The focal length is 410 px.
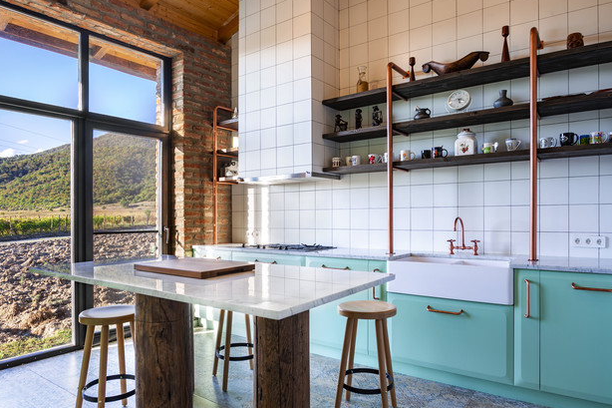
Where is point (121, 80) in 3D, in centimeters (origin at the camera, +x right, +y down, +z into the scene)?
(-189, -126, 415)

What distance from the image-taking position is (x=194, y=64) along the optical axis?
4.68 m

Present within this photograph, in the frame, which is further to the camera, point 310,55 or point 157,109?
point 157,109

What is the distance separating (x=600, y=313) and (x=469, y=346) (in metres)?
0.78

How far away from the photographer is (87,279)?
1919 millimetres

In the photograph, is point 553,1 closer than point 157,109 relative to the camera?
Yes

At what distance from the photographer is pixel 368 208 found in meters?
3.96

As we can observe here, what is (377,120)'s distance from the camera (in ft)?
12.5

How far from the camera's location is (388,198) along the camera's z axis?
11.9 ft

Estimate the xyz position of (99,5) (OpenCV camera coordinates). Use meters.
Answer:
(-1.91, -1.83, 3.76)

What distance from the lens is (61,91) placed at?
11.9ft

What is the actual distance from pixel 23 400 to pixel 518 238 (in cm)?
371

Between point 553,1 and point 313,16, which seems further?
point 313,16

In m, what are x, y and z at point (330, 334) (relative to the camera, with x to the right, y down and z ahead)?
(0.20, 1.11, 3.45)

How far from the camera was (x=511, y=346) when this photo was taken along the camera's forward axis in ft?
8.90

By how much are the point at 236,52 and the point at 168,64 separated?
2.88ft

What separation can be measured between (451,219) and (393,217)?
47 centimetres

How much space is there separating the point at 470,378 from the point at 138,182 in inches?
140

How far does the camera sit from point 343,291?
1.67 meters

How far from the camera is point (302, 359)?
198 centimetres

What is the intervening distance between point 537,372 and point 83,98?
4.23 meters
